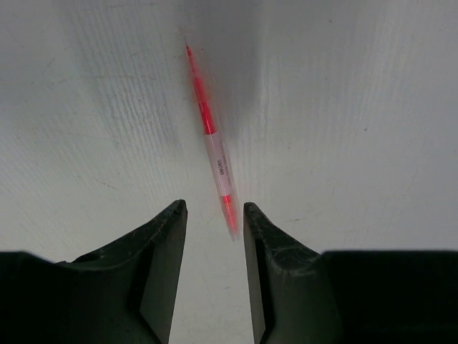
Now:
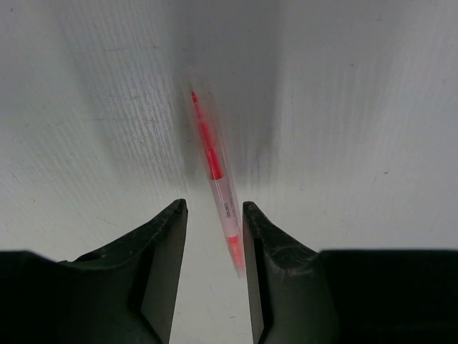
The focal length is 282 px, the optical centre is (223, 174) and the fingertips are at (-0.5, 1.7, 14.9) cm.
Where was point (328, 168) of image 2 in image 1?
[313, 125]
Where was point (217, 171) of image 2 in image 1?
[210, 127]
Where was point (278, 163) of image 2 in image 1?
[267, 120]
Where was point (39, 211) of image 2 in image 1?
[40, 175]
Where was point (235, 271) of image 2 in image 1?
[229, 234]
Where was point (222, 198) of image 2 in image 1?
[216, 155]
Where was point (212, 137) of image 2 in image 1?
[206, 92]
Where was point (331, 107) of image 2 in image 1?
[313, 62]
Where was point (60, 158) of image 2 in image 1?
[63, 117]
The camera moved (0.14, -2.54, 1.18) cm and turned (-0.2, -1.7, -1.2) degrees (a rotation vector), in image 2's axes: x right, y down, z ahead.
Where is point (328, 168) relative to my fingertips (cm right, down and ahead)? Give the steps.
In image 1: (313, 125)
Lens distortion: small
Without the rotation = (313, 125) rotated by (0.2, 1.7, 1.2) degrees = (323, 125)
Parallax in y = 125 - 168 = -43 px
Pixels from centre = 125 - 174 = -49 px
Depth = (focal length * move down - pixels from centre * move ahead) / parallax = (282 * (-2.54) - (-49) * 1.18) / (-43) = (-716.28 - (-57.82)) / (-43) = -658.46 / (-43) = 15.3 cm
Right of the camera = (x - centre x) * depth / focal length = (328 - 223) * 15.3 / 282 = 5.7 cm
Down from the camera = (y - centre y) * depth / focal length = (168 - 174) * 15.3 / 282 = -0.3 cm
Offset = (right, down, depth) - fingertips = (5.7, -0.3, 15.3) - (-0.5, 1.7, 14.9) = (6.2, -2.0, 0.4) cm
Between the fingers? no
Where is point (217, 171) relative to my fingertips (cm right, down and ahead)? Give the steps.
In image 1: (210, 127)
Lens distortion: small
Without the rotation = (210, 127) rotated by (0.2, 1.7, 1.2) degrees = (219, 126)
Parallax in y = 126 - 171 = -45 px
Pixels from centre = 126 - 174 = -48 px
Depth = (focal length * move down - pixels from centre * move ahead) / parallax = (282 * (-2.54) - (-48) * 1.18) / (-45) = (-716.28 - (-56.64)) / (-45) = -659.64 / (-45) = 14.7 cm
Right of the camera = (x - centre x) * depth / focal length = (217 - 223) * 14.7 / 282 = -0.3 cm
Down from the camera = (y - centre y) * depth / focal length = (171 - 174) * 14.7 / 282 = -0.2 cm
Offset = (right, down, depth) - fingertips = (-0.3, -0.2, 14.7) - (-0.5, 1.7, 14.9) = (0.2, -1.9, -0.2) cm
Between the fingers? maybe
